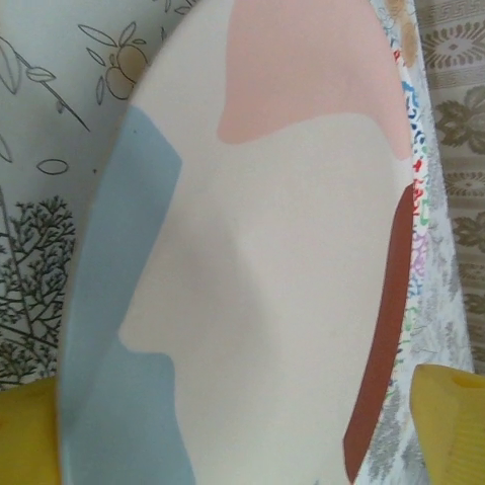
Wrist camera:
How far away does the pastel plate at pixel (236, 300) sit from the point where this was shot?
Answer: 0.145 m.
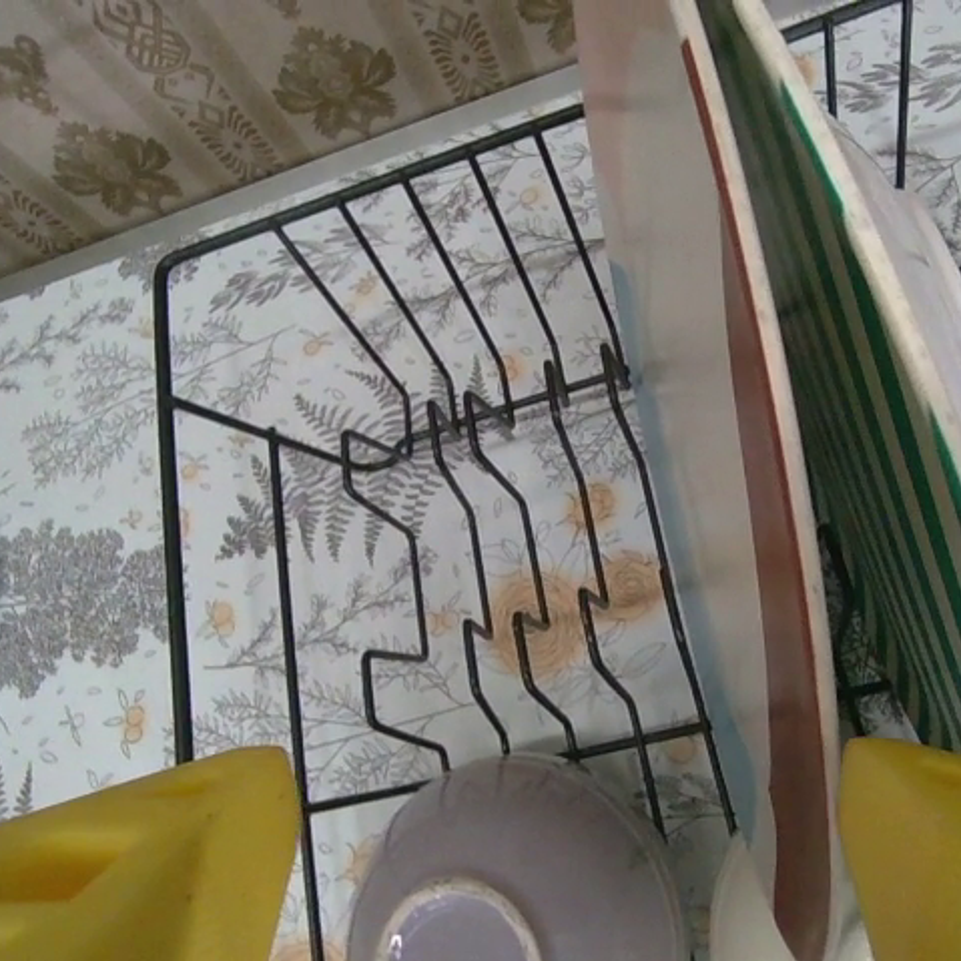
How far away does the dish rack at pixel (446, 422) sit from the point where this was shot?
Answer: 0.343 m.
